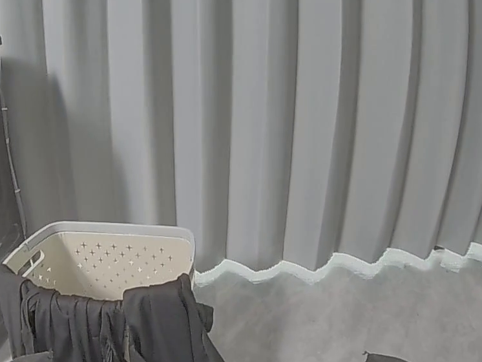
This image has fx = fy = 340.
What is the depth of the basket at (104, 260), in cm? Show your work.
Actual span ~ 42.0 cm
Edge pixels: (8, 255), (192, 266)
Span in pixels = sqrt((192 - 8)**2 + (266 - 255)**2) = 184 px
Distance = focal length * actual span / span in pixels = 340 * 42.0 / 184 = 77.6 cm
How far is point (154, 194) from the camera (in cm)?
109.8
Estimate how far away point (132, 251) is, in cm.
80.6
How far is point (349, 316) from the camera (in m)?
0.960
